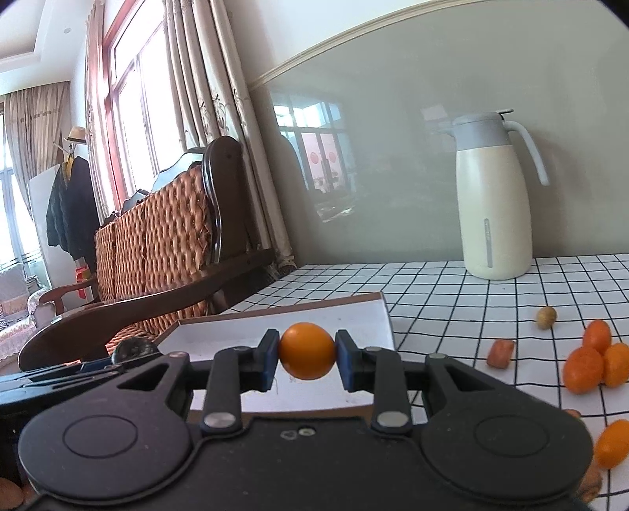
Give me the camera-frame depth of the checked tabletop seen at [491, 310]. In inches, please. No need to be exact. 13 inches, roughly.
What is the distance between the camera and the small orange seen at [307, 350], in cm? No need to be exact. About 13 centimeters.
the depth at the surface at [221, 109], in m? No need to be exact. 0.74 meters, roughly.
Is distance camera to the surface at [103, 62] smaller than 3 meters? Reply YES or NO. YES
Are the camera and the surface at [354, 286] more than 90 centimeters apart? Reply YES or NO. NO
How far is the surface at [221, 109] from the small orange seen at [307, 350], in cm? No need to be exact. approx 83 centimeters
